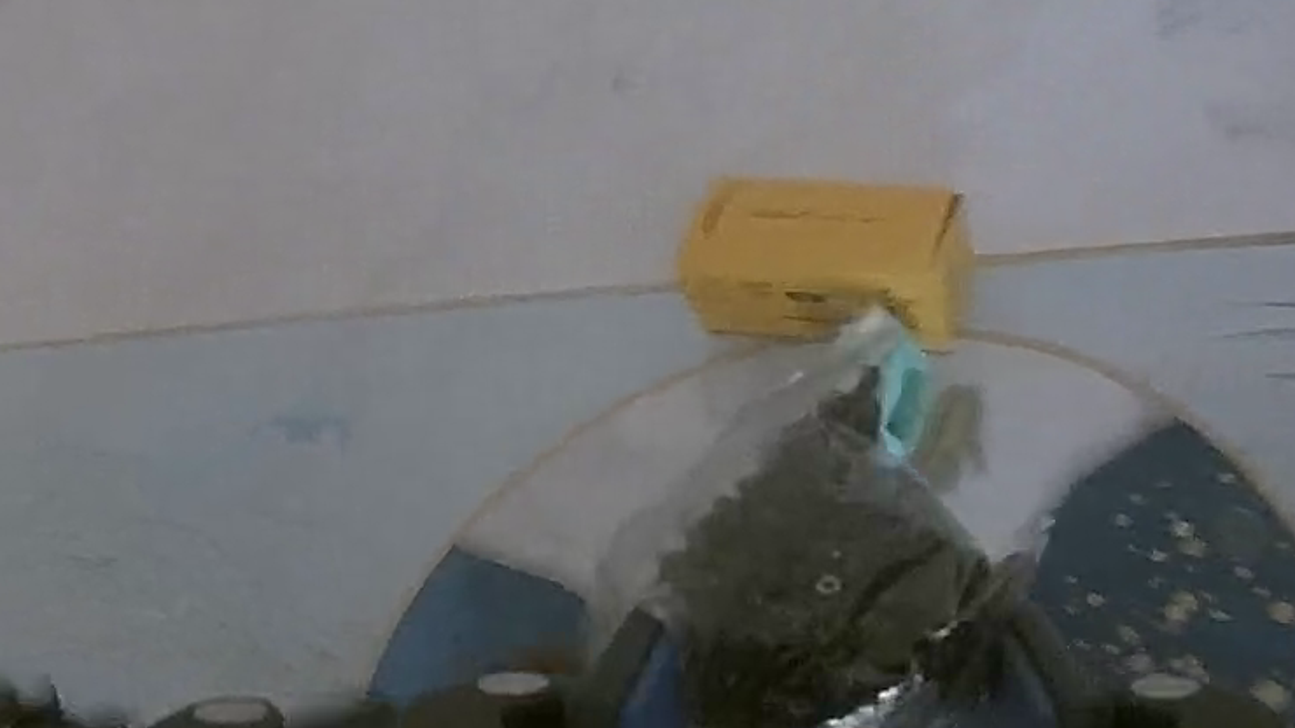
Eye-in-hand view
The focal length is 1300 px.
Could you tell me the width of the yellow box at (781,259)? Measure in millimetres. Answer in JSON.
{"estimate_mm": 39}
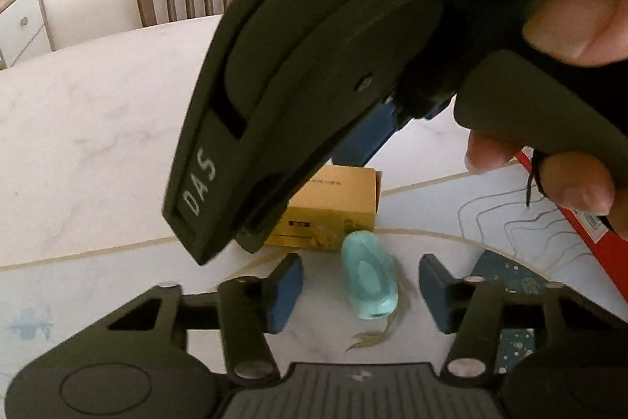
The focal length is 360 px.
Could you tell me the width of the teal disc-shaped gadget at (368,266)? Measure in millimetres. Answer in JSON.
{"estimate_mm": 20}
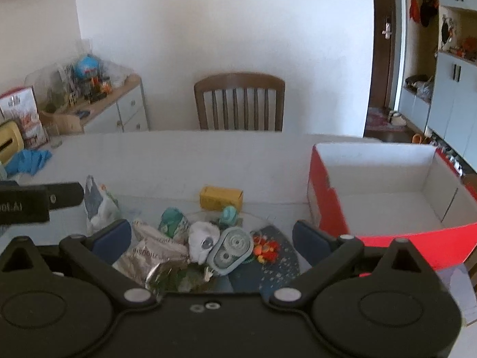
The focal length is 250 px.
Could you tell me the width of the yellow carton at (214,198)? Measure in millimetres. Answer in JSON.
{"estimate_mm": 41}
